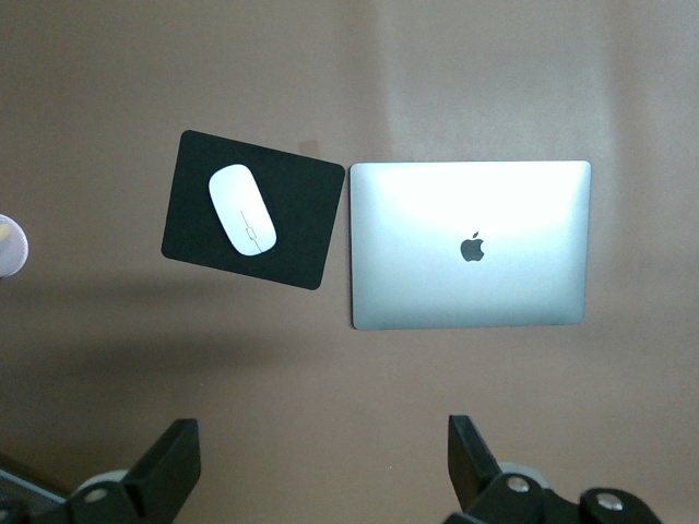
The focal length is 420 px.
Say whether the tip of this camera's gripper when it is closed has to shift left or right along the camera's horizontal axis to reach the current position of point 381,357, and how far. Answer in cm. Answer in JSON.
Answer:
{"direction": "right", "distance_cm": 4.8}

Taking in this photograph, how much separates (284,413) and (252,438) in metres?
0.06

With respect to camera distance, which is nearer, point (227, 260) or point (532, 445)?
point (227, 260)

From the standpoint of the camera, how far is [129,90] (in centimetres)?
50.9

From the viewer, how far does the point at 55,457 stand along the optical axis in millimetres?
569

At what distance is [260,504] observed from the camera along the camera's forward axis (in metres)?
0.58

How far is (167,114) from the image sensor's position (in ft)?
1.69

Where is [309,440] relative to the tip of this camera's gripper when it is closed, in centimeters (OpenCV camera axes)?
(-4.9, 17.4, 41.0)

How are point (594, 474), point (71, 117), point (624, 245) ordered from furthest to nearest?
point (594, 474) > point (624, 245) > point (71, 117)

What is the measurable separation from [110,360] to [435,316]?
42.9 cm

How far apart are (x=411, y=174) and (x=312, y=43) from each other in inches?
7.76

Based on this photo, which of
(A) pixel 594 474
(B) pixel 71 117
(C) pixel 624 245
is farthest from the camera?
(A) pixel 594 474

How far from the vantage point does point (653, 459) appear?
1.936ft

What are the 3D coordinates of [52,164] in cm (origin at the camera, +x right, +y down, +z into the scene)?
(-37.1, -12.7, 51.8)

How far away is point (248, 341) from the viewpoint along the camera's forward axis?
553 millimetres

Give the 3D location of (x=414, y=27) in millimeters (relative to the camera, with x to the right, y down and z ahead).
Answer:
(74, -289, 508)

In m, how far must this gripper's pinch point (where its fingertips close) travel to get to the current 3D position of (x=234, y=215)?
0.39

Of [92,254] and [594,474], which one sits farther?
[594,474]

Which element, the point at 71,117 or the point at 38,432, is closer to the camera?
the point at 71,117

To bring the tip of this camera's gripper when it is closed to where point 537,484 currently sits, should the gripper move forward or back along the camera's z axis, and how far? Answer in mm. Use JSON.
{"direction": "back", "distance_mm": 61}

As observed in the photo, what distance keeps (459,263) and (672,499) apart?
46.6 cm

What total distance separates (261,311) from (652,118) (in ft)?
1.81

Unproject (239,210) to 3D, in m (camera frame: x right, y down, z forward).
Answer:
(-0.136, -0.068, 0.508)

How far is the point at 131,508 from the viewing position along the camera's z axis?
9.8 cm

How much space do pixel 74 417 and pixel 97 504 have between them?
57.7cm

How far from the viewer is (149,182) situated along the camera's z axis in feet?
1.72

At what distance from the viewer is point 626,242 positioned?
548 mm
